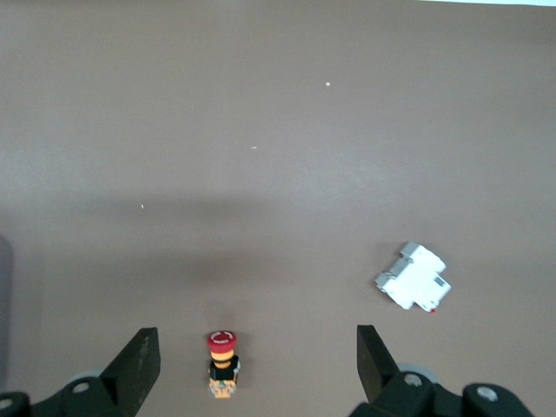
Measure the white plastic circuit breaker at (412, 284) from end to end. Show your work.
True size ≈ 7.7 cm
Endpoints: (397, 303), (437, 256)
Apparent size = √((437 - 397)² + (303 - 256)²) = 62 px
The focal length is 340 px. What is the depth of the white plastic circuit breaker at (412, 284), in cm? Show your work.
Distance = focal length · true size / apparent size = 340 · 7.7 / 62 = 42.2 cm
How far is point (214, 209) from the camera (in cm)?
44.5
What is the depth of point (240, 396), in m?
0.46
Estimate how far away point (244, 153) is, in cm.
44.2
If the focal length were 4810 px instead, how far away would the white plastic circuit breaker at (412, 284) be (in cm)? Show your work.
Distance = focal length · true size / apparent size = 4810 · 7.7 / 62 = 597.4 cm
